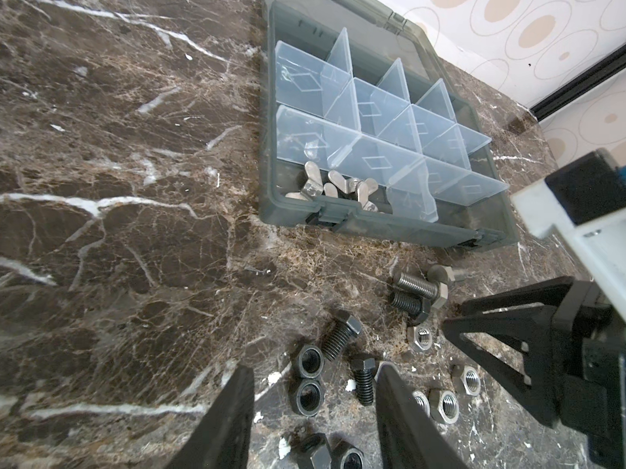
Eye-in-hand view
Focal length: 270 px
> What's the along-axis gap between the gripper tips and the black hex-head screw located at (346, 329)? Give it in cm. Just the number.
8.7
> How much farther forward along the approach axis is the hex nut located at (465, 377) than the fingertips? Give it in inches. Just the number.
3.9
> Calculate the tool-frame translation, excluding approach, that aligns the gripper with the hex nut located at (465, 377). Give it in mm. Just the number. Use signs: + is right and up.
141, -137
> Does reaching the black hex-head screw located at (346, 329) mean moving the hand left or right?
right
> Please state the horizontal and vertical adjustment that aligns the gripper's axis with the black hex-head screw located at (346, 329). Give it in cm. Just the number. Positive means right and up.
2.5, -6.6
